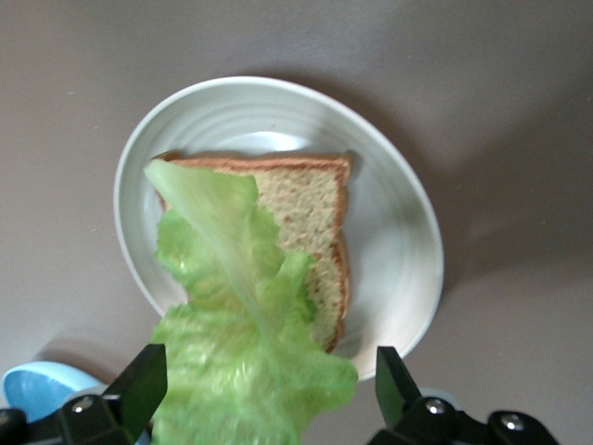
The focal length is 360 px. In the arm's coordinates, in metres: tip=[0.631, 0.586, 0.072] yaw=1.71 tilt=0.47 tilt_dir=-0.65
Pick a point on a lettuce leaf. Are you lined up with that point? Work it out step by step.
Lettuce leaf: pixel (252, 379)
Spot straight below the gripper: (275, 354)
Error right in the image ~ -0.001 m
Error up in the image ~ 0.004 m
Image right, in the arm's axes = (cos(yaw), sin(yaw)) = (cos(1.71), sin(1.71)) = (-0.139, 0.990)
Image up, in the arm's axes = (-sin(yaw), cos(yaw)) = (-0.990, -0.139)
Move = error right * image right + error up * image up = -0.001 * (-0.139, 0.990) + 0.004 * (-0.990, -0.139) = (-0.004, -0.002) m
Goal = tip + move = (0.631, 0.586) + (-0.004, -0.002) = (0.627, 0.584) m
Distance to move = sqrt((-0.004)**2 + (-0.002)**2) = 0.004 m
Lined up (within 0.02 m)? 0.004 < 0.02, so yes
